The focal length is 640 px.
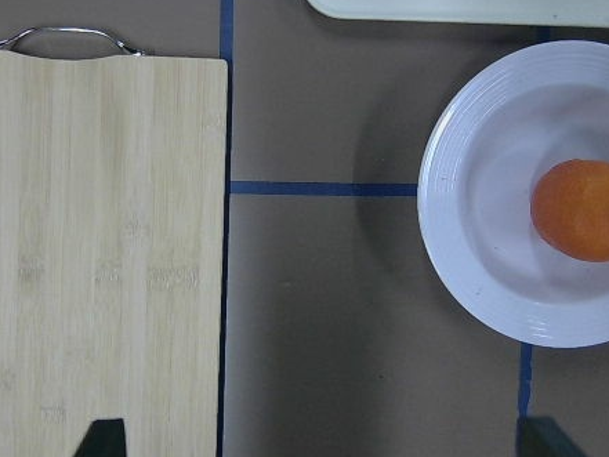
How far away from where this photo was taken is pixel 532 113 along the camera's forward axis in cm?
48.1

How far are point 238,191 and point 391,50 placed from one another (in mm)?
158

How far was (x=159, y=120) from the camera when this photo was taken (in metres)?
0.458

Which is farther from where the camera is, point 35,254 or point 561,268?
point 561,268

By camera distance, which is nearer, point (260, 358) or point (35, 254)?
point (35, 254)

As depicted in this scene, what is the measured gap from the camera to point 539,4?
0.487 meters

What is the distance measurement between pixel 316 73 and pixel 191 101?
97 mm

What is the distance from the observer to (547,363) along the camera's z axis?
51.9 cm

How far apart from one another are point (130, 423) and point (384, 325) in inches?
8.14

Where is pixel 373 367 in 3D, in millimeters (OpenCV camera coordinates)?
(53, 108, 507)

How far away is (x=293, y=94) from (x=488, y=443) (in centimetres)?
31.4

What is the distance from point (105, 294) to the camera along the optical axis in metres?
0.467

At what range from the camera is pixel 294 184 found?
48.7 centimetres

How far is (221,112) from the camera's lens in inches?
18.17

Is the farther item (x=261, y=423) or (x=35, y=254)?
(x=261, y=423)

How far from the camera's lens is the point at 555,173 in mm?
462

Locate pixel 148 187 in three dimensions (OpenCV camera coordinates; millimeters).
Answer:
(-114, -30, 462)

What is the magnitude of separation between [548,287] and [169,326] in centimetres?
28.8

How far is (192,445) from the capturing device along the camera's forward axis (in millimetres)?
486

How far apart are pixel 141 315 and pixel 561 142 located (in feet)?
1.125

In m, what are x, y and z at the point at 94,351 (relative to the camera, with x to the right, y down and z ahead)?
(-0.156, 0.091, 0.470)
